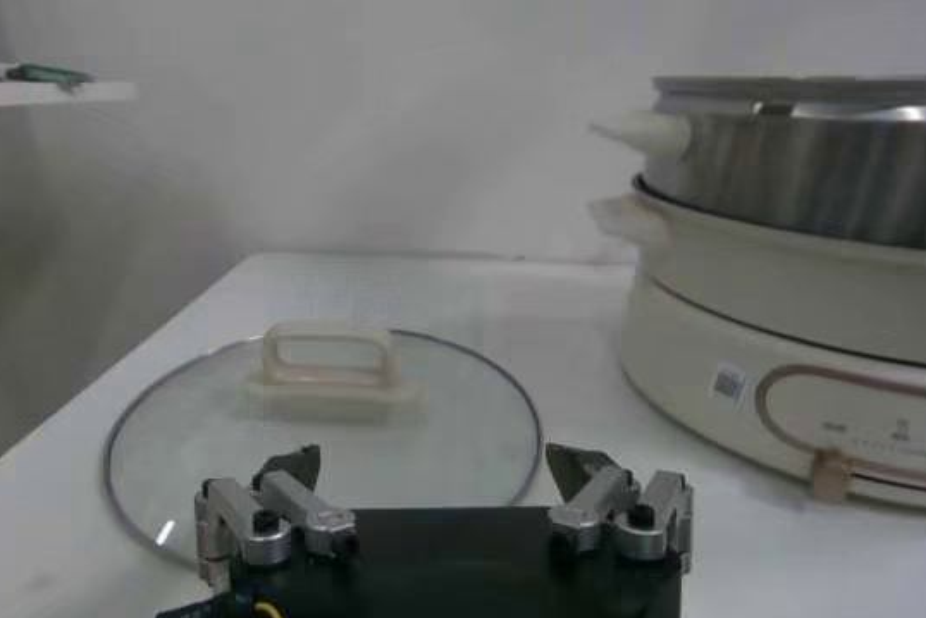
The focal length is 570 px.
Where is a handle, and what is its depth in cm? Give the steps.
Location: (284, 372)
Opposite edges: (328, 384), (331, 323)
Apparent size = sqrt((331 - 328)^2 + (384 - 323)^2) = 61 px
True size ≈ 4.3 cm
Distance from the camera = focal length * true size / apparent size = 570 * 4.3 / 61 = 40.2 cm
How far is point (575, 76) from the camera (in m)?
0.652
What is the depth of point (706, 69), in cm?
63.0
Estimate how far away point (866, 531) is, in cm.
30.3
